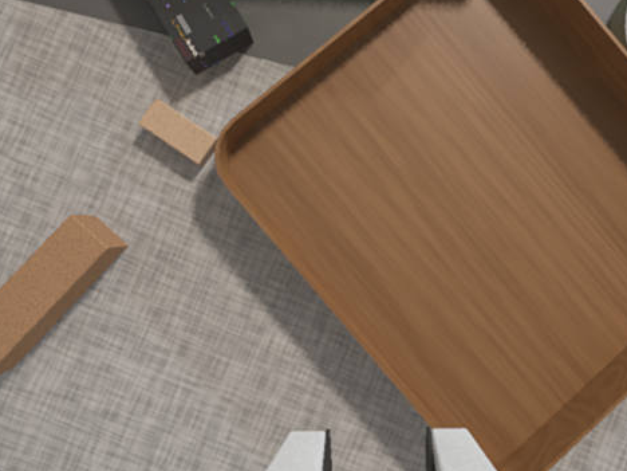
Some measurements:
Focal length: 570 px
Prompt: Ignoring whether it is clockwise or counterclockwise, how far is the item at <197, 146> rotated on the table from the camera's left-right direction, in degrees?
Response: 34°

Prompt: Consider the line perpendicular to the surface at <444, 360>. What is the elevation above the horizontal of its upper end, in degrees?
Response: 90°

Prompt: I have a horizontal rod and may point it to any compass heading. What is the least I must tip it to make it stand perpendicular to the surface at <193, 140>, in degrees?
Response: 90°

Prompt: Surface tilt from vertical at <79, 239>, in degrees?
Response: 90°

